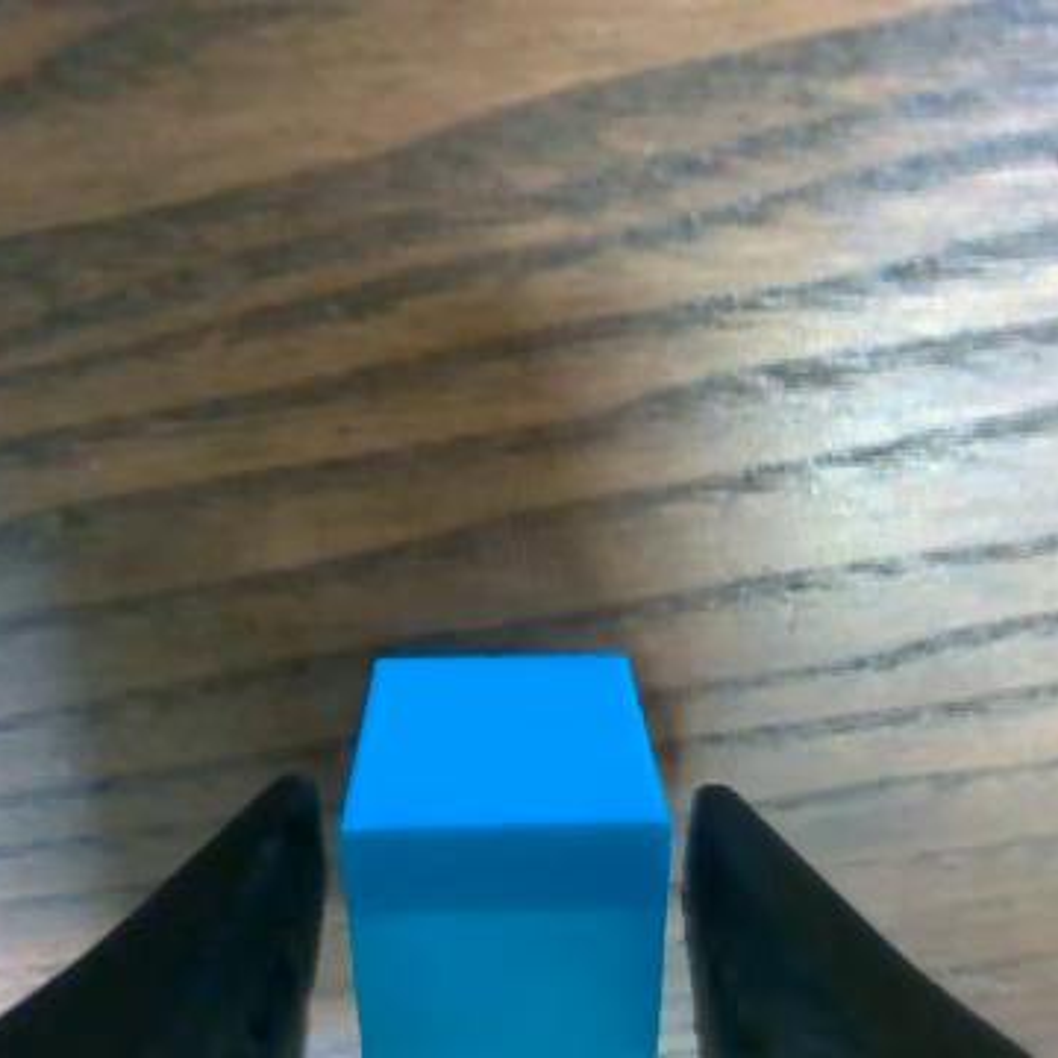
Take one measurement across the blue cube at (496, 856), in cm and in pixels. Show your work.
Actual size ≈ 2.5 cm
Opposite edges: (342, 856), (668, 856)
Size in the image = 668 − 342 = 326 px
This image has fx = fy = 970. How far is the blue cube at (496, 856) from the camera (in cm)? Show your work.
Depth = focal length × actual size ÷ size in the image = 970 × 2.5 ÷ 326 = 7.4 cm
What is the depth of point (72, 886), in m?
0.105
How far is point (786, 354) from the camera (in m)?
0.085
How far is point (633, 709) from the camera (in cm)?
8.6
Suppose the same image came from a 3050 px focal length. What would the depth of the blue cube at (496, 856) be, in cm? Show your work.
Depth = focal length × actual size ÷ size in the image = 3050 × 2.5 ÷ 326 = 23.4 cm
